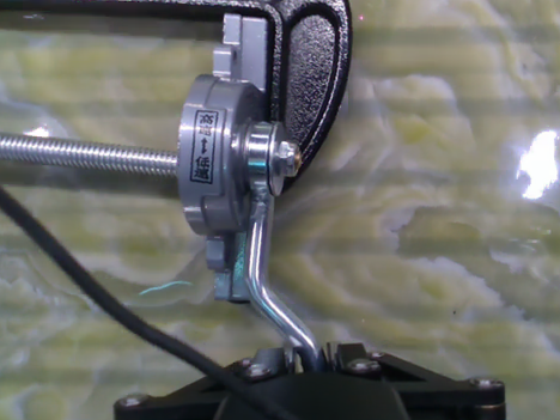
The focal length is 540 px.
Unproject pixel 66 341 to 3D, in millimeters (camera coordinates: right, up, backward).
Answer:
(-127, -79, -338)

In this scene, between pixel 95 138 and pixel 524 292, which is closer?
pixel 524 292

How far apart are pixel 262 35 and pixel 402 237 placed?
0.447 ft

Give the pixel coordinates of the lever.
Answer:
(262,262)

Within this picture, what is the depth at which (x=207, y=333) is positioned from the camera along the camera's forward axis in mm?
326

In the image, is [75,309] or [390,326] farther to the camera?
[75,309]

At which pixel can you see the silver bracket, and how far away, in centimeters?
[218,160], 22.9 centimeters

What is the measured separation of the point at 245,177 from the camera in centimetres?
24.4

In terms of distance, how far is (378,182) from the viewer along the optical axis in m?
0.31

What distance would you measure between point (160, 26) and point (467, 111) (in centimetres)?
18.2

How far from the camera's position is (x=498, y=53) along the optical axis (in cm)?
29.4

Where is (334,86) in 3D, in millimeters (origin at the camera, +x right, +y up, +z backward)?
(29, 66, -289)

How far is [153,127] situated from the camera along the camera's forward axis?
1.057 feet

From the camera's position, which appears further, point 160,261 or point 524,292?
point 160,261

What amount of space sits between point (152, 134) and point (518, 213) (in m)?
0.22

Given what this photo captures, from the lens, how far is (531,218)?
0.30m

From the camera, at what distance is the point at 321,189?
12.30 inches

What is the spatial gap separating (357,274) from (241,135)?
119 millimetres

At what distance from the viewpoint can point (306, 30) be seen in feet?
0.96
